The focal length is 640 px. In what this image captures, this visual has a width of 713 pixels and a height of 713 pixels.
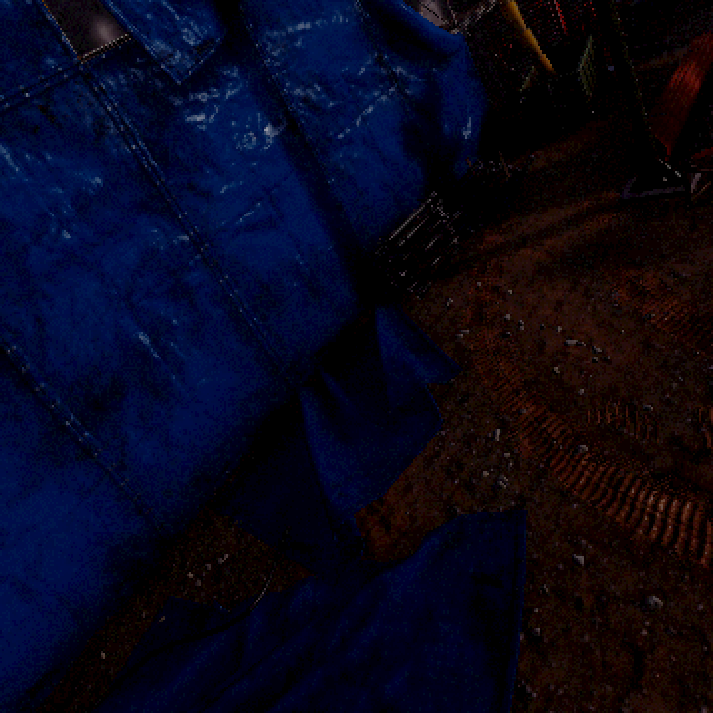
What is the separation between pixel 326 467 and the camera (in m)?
11.7

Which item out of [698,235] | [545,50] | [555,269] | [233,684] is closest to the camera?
[233,684]

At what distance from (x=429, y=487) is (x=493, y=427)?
147 cm

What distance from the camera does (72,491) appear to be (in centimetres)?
1098

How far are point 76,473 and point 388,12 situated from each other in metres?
13.4

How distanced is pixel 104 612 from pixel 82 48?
13947mm

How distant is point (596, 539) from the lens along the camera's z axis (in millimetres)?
8579

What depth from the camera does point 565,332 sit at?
11924 millimetres

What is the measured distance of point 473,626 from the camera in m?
8.31

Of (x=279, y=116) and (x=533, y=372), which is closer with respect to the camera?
(x=533, y=372)

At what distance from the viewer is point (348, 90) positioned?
606 inches

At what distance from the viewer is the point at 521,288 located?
44.9ft

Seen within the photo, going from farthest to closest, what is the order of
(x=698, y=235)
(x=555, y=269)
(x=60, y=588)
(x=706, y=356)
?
1. (x=555, y=269)
2. (x=698, y=235)
3. (x=60, y=588)
4. (x=706, y=356)

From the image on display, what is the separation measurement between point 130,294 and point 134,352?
3.47 ft

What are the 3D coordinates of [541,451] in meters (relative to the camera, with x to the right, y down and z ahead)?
(2.81, 1.39, 10.04)

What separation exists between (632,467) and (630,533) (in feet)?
3.53

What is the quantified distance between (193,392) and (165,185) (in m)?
4.06

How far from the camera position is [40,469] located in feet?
34.7

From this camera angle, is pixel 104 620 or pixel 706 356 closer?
pixel 706 356

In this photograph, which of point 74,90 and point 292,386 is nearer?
point 74,90

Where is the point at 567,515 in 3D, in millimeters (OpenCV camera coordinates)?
(2833, 2086, 9013)

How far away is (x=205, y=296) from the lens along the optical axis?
12663mm

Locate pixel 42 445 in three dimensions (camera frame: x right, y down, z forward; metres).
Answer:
(-5.16, 1.42, 10.57)
